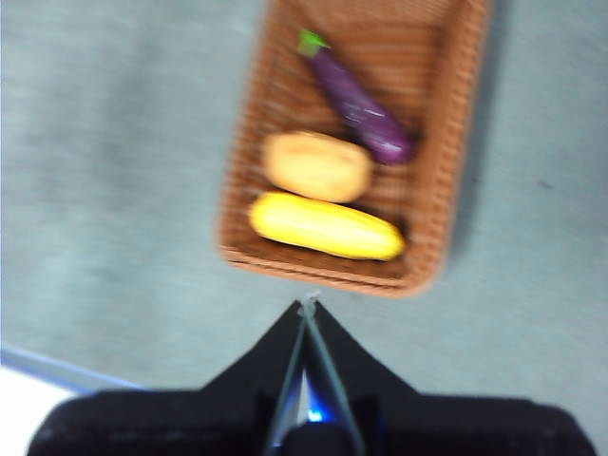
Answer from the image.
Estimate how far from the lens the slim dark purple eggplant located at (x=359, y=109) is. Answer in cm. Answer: 37.1 cm from the camera.
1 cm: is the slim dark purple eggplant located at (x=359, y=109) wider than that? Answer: yep
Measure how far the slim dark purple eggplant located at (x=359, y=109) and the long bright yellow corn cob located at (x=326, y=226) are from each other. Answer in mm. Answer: Best guess: 105 mm.
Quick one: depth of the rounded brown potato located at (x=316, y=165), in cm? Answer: About 36.1 cm.
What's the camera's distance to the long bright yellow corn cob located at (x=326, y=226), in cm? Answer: Maybe 37.0 cm.
